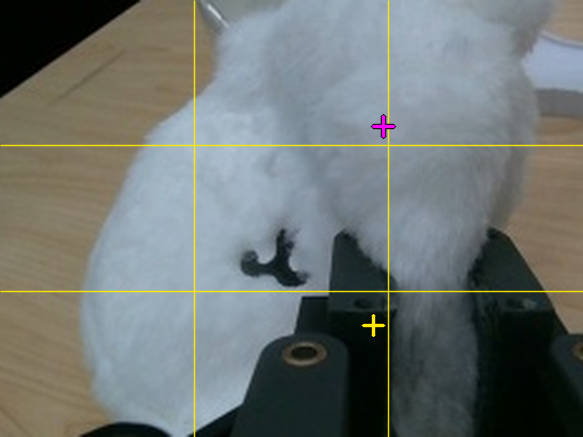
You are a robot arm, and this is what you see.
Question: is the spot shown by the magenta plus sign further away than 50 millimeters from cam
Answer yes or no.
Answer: Yes.

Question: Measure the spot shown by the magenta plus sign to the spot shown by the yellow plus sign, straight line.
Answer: Somewhere around 34 millimeters.

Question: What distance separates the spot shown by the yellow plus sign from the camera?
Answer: Close to 75 millimeters.

